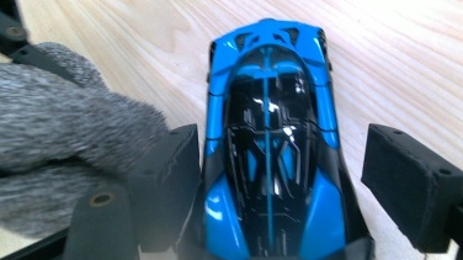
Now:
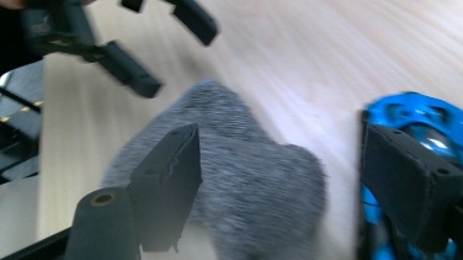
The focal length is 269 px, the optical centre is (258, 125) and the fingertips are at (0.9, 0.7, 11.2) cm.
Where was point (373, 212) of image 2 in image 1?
[212, 146]
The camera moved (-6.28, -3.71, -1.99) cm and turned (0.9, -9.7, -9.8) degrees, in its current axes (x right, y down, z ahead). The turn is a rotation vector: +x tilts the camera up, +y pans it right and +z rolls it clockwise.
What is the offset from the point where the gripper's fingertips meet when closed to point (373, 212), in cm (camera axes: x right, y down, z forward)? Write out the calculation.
Same point in image 1: (212, 146)
Lens distortion: small
Without the rotation = (212, 146) rotated by (-0.9, 9.7, 9.8) degrees = (255, 146)
Shift in x = 255 - 373 = -118 px
Pixels from centre = 255 - 258 = -3 px
Depth = (focal length * move right - pixels from centre * move ahead) / shift = (269 * (-6.28) - (-3) * (-1.99)) / (-118) = (-1689.32 - 5.97) / (-118) = -1695.29 / (-118) = 14.4 cm
Right of the camera = (x - centre x) * depth / focal length = (373 - 258) * 14.4 / 269 = 6.2 cm
Down from the camera = (y - centre y) * depth / focal length = (212 - 125) * 14.4 / 269 = 4.7 cm
Offset = (right, down, depth) - fingertips = (6.2, 4.7, 14.4) - (0.9, 0.7, 11.2) = (5.3, 4.0, 3.2) cm
Between the fingers? no
